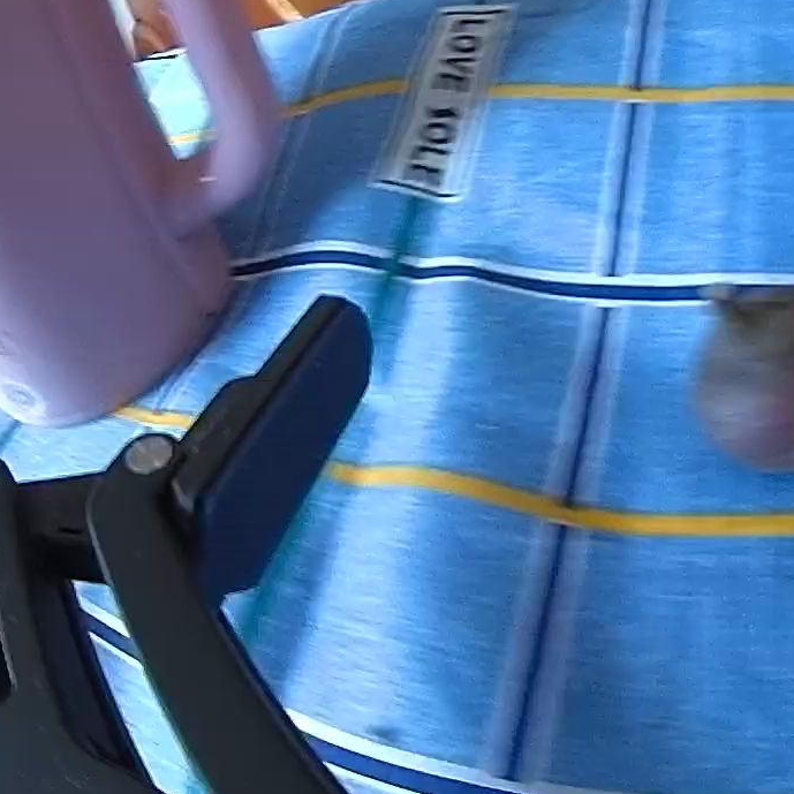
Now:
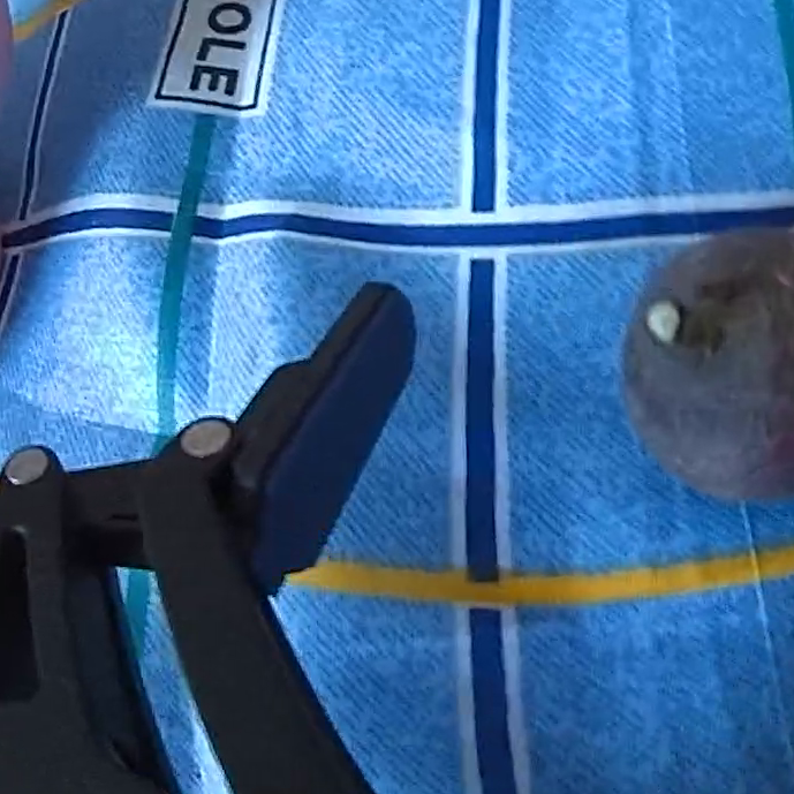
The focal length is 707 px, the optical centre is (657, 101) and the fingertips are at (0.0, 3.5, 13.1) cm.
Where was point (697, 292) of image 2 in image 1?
[737, 313]
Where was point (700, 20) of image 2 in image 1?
[780, 153]
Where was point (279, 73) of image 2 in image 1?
[473, 174]
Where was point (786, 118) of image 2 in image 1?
out of view
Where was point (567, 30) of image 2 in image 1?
[681, 158]
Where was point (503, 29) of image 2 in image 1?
[634, 155]
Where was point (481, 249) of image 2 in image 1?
[606, 300]
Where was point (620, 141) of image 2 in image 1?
[713, 235]
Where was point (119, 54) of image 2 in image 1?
[347, 149]
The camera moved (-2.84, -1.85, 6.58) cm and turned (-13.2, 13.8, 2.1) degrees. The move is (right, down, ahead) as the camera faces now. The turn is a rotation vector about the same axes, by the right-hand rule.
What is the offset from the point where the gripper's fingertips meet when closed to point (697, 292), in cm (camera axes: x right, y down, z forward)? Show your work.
In image 1: (737, 313)
Lens distortion: small
With the camera's turn undone = (737, 313) rotated by (13.2, -13.8, -2.1) degrees = (570, 144)
Parallax in y = 144 - 292 = -148 px
Pixels from centre = 144 - 101 = 43 px
Depth = (focal length * move down - pixels from centre * move ahead) / parallax = (707 * (-1.85) - 43 * 6.58) / (-148) = (-1307.95 - 282.94) / (-148) = -1590.89 / (-148) = 10.7 cm
Right of the camera = (x - centre x) * depth / focal length = (697 - 657) * 10.7 / 707 = 0.6 cm
Down from the camera = (y - centre y) * depth / focal length = (292 - 101) * 10.7 / 707 = 2.9 cm
From the fingertips = (right, down, depth) - fingertips = (0.6, 2.9, 10.7) - (0.0, 3.5, 13.1) = (0.6, -0.6, -2.4) cm
Between the fingers? maybe
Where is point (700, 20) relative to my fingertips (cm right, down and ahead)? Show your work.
In image 1: (780, 153)
Lens distortion: small
With the camera's turn undone = (780, 153) rotated by (13.2, -13.8, -2.1) degrees = (607, -13)
Parallax in x = 607 - 700 = -93 px
Pixels from centre = 607 - 657 = -50 px
Depth = (focal length * move right - pixels from centre * move ahead) / parallax = (707 * (-2.84) - (-50) * 6.58) / (-93) = (-2007.88 - (-329)) / (-93) = -1678.88 / (-93) = 18.1 cm
Right of the camera = (x - centre x) * depth / focal length = (700 - 657) * 18.1 / 707 = 1.1 cm
Down from the camera = (y - centre y) * depth / focal length = (20 - 101) * 18.1 / 707 = -2.1 cm
From the fingertips = (right, down, depth) - fingertips = (1.1, -2.1, 18.1) - (0.0, 3.5, 13.1) = (1.1, -5.6, 5.0) cm
Between the fingers? no
